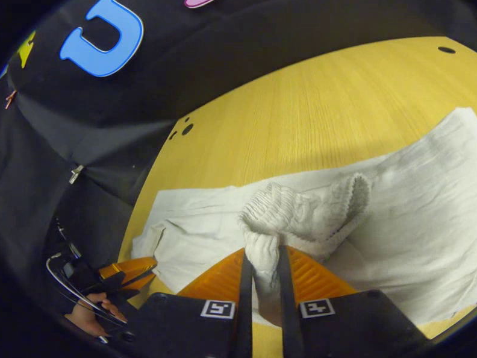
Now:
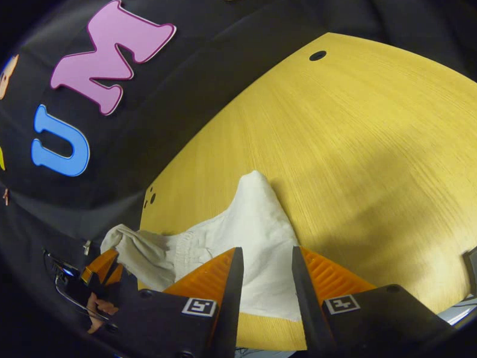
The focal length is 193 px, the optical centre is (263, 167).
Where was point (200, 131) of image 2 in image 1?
[288, 69]
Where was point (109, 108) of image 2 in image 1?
[198, 1]
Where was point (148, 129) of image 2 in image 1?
[232, 41]
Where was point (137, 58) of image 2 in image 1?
out of view
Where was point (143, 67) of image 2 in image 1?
out of view
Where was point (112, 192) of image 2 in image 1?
[137, 110]
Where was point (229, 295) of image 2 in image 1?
on the gripper
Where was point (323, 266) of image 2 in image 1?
on the gripper
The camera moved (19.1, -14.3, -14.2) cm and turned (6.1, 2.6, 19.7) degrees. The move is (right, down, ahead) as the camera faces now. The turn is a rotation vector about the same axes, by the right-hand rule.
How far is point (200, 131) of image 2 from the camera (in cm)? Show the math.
Match in image 1: (288, 69)
Lens distortion: too large to triangulate
Depth by eye ≈ 73.1 cm
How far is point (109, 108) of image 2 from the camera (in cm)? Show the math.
Match in image 1: (198, 1)
Lens distortion: too large to triangulate
Depth by eye ≈ 45.6 cm
